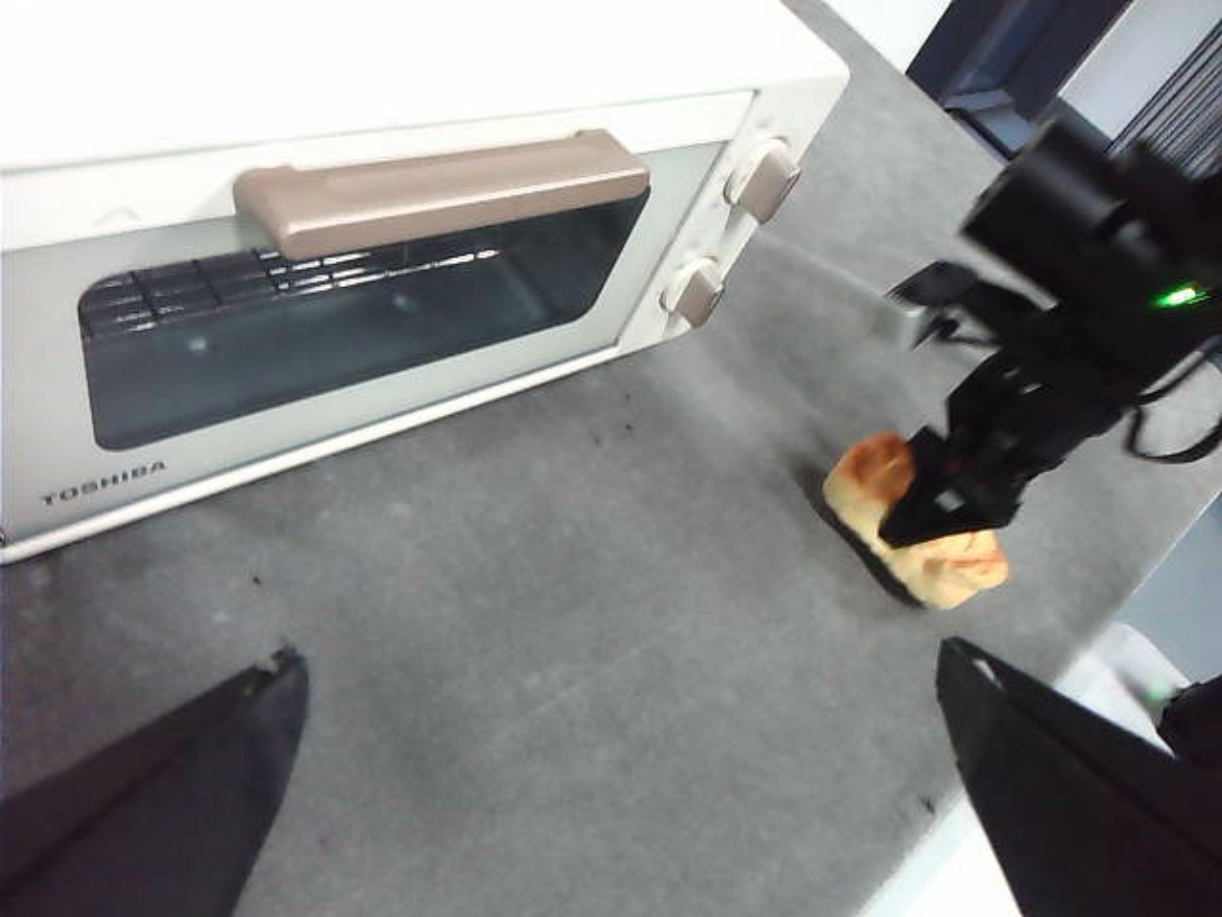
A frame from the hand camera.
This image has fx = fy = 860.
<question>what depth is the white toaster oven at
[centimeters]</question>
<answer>The depth is 22.6 centimetres.</answer>
